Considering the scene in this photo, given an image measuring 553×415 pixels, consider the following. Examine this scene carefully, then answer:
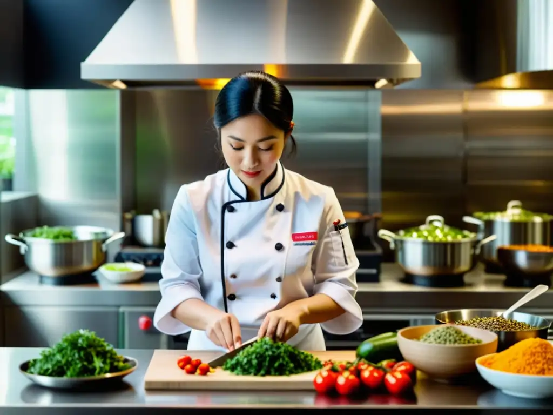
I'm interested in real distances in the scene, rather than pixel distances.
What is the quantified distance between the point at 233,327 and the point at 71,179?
254 centimetres

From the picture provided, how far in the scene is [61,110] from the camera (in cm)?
444

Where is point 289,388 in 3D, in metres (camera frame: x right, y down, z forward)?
(0.03, 0.45, 1.99)

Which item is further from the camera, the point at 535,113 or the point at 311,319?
the point at 535,113

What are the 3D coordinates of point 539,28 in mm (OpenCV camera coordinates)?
(1174, -796, 3541)

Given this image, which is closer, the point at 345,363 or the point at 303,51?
the point at 345,363

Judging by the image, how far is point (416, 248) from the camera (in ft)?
12.8

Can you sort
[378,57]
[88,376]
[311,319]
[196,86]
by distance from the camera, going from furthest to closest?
[196,86]
[378,57]
[311,319]
[88,376]

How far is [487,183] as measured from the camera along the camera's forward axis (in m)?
4.62

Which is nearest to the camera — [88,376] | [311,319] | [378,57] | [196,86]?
[88,376]

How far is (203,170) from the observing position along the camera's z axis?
4629 mm

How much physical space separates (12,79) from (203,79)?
51.0 inches

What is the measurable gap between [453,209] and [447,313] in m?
2.35

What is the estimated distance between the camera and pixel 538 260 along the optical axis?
12.7ft

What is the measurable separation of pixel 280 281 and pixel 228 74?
108cm

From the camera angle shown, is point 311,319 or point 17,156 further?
point 17,156

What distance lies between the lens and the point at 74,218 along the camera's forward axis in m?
4.48

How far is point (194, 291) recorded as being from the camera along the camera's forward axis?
2.46 m

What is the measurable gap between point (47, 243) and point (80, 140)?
2.74ft

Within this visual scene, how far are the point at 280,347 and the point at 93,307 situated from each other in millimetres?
1941

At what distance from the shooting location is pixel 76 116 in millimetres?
4438

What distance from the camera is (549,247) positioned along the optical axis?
162 inches

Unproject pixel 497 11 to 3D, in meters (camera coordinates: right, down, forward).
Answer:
(1.12, -1.00, 4.03)
